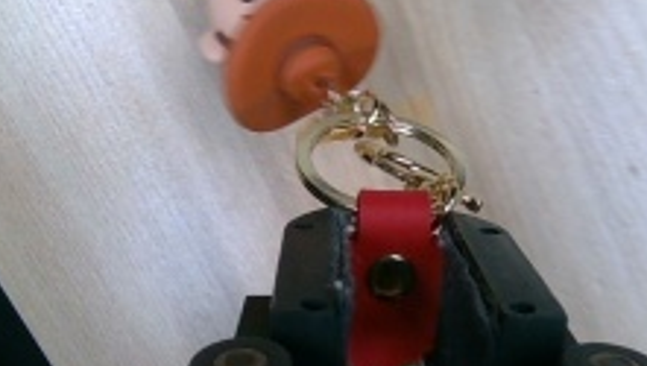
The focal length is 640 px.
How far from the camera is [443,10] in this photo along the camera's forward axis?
194mm

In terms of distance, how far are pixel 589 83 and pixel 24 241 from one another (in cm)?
18.6

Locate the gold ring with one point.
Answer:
[364, 162]

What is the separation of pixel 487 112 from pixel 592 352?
13.3cm

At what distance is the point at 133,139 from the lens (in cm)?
20.2

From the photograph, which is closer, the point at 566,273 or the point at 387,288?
the point at 387,288

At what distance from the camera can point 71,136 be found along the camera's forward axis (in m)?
0.20

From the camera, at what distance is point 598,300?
0.20m

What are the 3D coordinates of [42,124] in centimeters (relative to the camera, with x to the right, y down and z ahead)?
(-8.8, -1.8, 20.3)

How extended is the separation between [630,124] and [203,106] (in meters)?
0.13

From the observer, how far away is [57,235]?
0.684 ft

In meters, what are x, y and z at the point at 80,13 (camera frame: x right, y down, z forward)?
(-0.073, -0.050, 0.197)

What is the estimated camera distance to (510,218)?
202 mm

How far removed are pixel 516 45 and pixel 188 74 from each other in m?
0.10

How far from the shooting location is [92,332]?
0.698 ft

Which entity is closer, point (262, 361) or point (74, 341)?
point (262, 361)

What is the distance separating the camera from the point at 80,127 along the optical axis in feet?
0.66

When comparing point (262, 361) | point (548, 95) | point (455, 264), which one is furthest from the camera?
point (548, 95)
